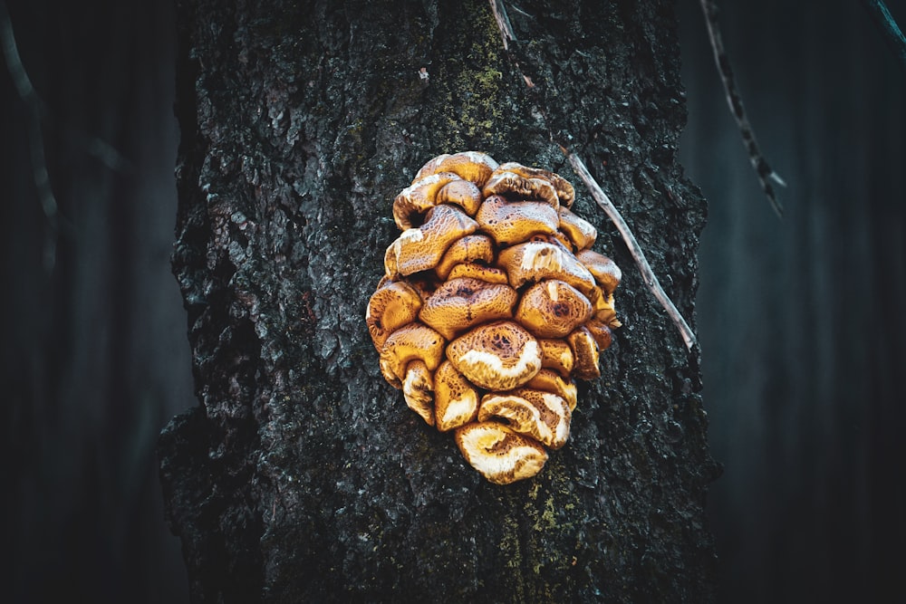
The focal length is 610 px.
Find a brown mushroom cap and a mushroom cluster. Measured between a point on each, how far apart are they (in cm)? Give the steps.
Brown mushroom cap: pixel (467, 305), depth ≈ 36.2 cm
Mushroom cluster: pixel (493, 309), depth ≈ 36.4 cm
Offset in the image plane ≈ 1.6 cm
Depth offset = 36.4 − 36.2 = 0.2 cm
Distance = √(offset in the image plane² + depth offset²) = √(1.6² + 0.2²) = 1.6 cm
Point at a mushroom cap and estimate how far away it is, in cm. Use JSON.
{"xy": [544, 265], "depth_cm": 36.4}
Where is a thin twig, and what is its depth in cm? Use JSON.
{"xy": [632, 247], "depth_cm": 36.0}
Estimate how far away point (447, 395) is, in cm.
37.1
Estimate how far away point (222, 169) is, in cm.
48.8
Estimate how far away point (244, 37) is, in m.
0.50
